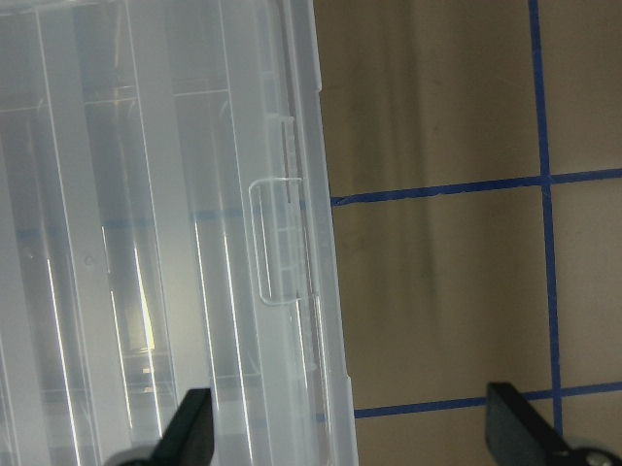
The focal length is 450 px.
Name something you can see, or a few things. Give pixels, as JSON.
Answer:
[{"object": "box", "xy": [146, 244]}]

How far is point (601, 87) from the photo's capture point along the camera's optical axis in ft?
1.570

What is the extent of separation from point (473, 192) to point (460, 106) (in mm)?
93

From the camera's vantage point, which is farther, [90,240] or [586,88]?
[586,88]

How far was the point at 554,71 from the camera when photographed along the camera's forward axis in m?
0.477

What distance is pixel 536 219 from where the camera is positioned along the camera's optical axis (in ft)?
1.612

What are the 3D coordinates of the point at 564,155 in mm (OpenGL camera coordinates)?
(270, 83, -485)

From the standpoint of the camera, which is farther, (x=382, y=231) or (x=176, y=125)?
(x=382, y=231)

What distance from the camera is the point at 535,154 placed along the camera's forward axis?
0.485 meters

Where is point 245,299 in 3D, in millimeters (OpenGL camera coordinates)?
(-56, -55, -376)

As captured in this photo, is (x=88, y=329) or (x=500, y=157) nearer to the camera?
(x=88, y=329)

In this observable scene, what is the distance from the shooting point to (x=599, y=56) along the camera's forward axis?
0.476 metres

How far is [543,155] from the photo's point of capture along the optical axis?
1.591 feet

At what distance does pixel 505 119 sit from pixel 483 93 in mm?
37

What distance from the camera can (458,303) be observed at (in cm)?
49.9

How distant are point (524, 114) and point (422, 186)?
5.21 inches

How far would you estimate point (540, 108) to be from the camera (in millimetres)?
480

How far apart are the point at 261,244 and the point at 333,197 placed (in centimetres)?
15.3
